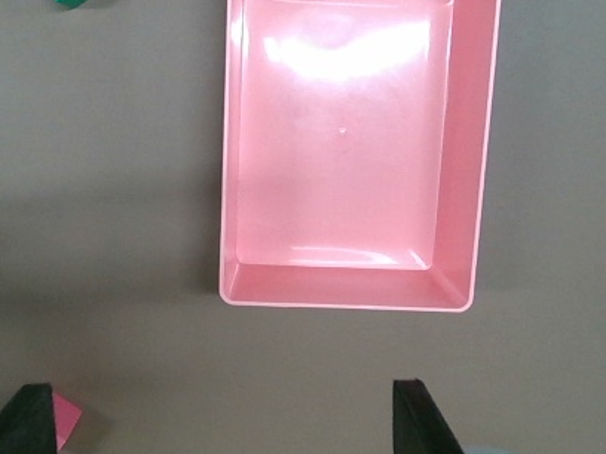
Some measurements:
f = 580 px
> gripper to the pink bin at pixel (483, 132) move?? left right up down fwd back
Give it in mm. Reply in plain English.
218 mm right, 61 mm up and 370 mm forward to reach the pink bin.
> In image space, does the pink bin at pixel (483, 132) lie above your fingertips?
Yes.
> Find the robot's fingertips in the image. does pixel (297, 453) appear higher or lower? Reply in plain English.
Pixel (297, 453) is lower in the image.
